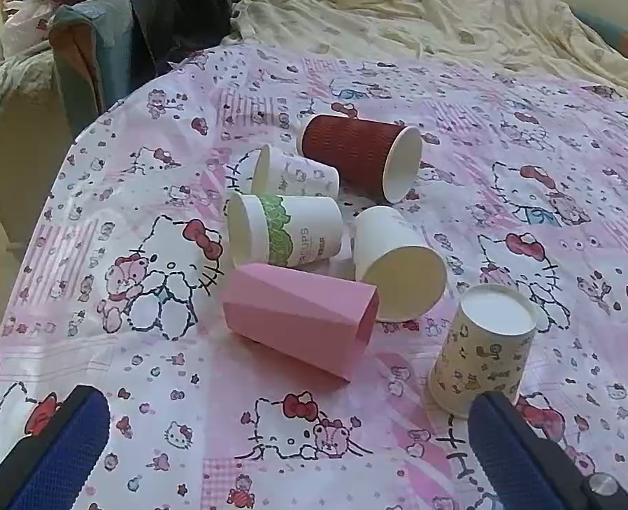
**Question:** Point to a red ribbed cup, then give the depth in inches.
**Answer:** x=362, y=153, 17.2 inches

**Question:** Could you estimate how far the beige blanket seen at x=460, y=10 is from the camera?
**Answer:** 50.1 inches

**Question:** What depth does the camera see the plain white cup at?
**Answer:** 11.9 inches

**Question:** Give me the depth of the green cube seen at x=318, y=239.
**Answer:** Green cube not visible

